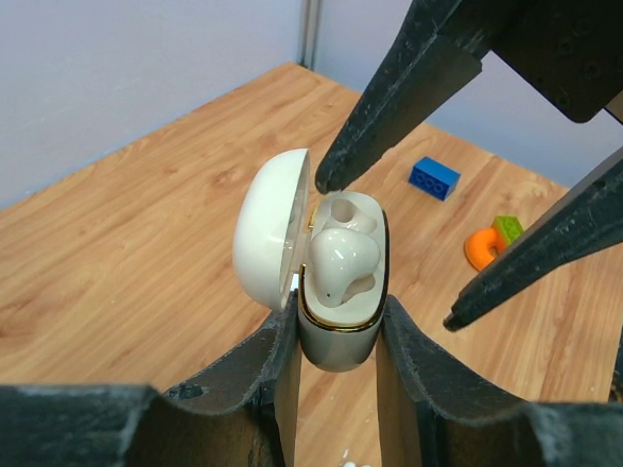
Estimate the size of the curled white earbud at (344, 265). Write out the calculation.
Actual size ~ 1.8 cm
Edges: (344, 228), (344, 301)
Size in pixels = 301 - 228 = 73 px
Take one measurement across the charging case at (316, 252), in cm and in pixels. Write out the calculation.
Actual size ~ 4.6 cm
Edges: (251, 183), (380, 320)
Size in pixels = sqrt((380 - 251)**2 + (320 - 183)**2) = 188 px
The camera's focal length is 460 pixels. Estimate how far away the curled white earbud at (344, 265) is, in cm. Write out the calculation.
Distance from the camera = focal length * actual size / size in pixels = 460 * 1.8 / 73 = 11.3 cm
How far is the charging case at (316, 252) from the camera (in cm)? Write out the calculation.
Distance from the camera = focal length * actual size / size in pixels = 460 * 4.6 / 188 = 11.3 cm
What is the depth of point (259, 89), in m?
0.825
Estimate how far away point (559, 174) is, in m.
0.818
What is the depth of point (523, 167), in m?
0.843
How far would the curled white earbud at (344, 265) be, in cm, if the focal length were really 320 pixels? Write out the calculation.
Distance from the camera = focal length * actual size / size in pixels = 320 * 1.8 / 73 = 7.9 cm
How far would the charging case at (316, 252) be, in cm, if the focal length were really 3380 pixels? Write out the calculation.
Distance from the camera = focal length * actual size / size in pixels = 3380 * 4.6 / 188 = 82.7 cm
